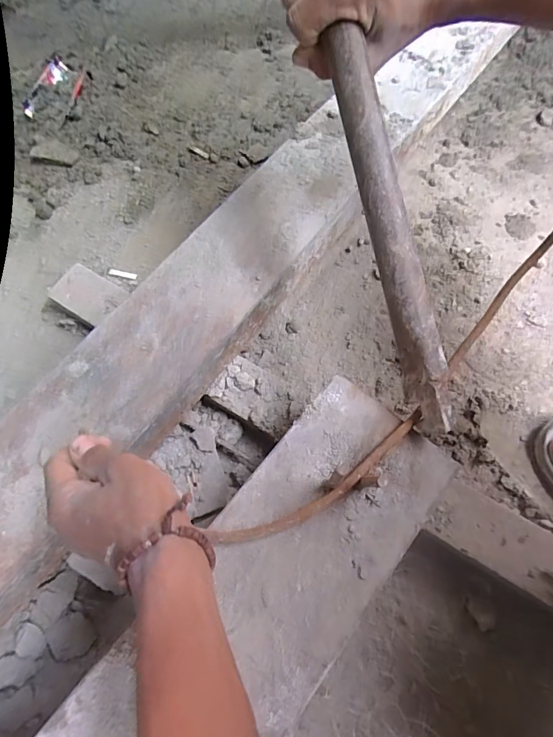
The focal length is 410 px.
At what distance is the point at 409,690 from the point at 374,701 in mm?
35

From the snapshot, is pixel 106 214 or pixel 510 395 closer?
pixel 510 395

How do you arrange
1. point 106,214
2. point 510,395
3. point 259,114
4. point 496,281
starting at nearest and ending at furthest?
1. point 510,395
2. point 496,281
3. point 106,214
4. point 259,114

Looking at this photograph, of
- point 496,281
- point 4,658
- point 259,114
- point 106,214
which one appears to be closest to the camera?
point 4,658

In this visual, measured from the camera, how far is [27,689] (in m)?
0.38

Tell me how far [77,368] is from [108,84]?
0.57m

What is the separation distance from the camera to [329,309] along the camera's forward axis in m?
0.54

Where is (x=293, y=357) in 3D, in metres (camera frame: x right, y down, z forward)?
(0.022, -0.013, 0.515)

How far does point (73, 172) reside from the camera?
2.107 ft

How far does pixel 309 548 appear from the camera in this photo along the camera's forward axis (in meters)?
0.29

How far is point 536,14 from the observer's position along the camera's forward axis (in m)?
0.28

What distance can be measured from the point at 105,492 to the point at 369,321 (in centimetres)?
38.3

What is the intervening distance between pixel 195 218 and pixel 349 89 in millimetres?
358

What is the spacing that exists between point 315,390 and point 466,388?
18.1 centimetres

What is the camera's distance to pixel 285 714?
258mm

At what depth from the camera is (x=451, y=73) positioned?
554 mm

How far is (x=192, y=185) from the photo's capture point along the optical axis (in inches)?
24.68

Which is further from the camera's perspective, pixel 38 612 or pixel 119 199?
pixel 119 199

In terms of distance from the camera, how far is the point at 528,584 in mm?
373

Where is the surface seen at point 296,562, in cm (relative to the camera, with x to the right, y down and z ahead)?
(1.4, 13.8, 29.1)

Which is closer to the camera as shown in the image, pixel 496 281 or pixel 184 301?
pixel 184 301

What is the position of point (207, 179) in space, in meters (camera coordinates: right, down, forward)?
(-0.106, -0.291, 0.628)

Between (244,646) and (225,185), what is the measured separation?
585 mm
